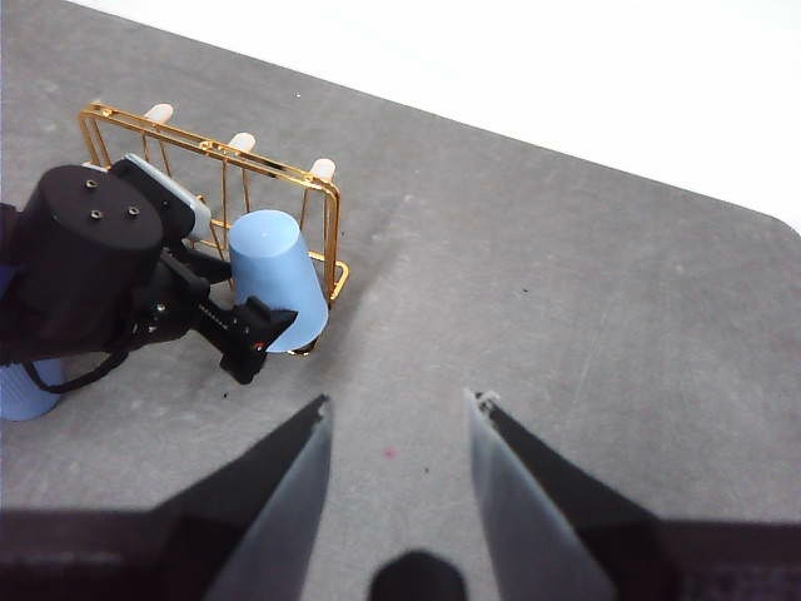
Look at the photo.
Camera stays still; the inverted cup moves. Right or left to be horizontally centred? Right
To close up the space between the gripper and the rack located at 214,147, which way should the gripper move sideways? Left
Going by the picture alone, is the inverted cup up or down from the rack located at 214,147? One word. Down
